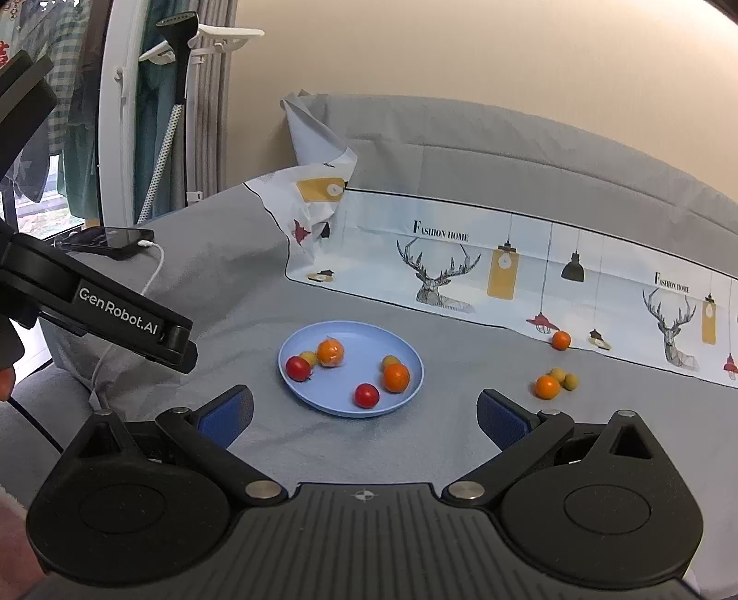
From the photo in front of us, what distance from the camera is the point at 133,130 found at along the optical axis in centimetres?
80.3

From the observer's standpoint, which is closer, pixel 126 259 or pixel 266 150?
pixel 126 259

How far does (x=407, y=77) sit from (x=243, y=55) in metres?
0.59

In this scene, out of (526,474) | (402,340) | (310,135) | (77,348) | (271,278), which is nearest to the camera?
(526,474)

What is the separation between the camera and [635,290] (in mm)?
624

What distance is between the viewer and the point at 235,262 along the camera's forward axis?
531 mm

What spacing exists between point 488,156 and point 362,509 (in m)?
0.78

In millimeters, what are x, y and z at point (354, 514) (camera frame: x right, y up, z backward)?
(-2, -35, -51)

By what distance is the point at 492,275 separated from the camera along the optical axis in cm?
72.8

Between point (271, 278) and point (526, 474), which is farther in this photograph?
point (271, 278)

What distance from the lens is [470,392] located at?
46.2 cm

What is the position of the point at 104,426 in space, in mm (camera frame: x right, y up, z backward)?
(-71, -32, -70)

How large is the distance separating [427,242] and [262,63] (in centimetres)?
82.5

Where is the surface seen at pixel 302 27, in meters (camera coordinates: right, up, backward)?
(-0.200, 0.882, -0.804)

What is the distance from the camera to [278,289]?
65.7 cm

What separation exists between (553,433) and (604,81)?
1025 millimetres

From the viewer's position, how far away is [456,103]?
0.68m

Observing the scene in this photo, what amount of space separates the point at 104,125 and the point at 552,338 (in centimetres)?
140.1

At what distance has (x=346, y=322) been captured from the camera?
544 millimetres

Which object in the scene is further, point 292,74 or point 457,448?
point 292,74

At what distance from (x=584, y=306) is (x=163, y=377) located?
0.81 m

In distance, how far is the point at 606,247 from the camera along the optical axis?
63.9cm

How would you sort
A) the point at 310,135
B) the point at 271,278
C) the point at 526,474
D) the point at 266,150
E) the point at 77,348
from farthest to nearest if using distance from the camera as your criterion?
1. the point at 266,150
2. the point at 310,135
3. the point at 271,278
4. the point at 77,348
5. the point at 526,474
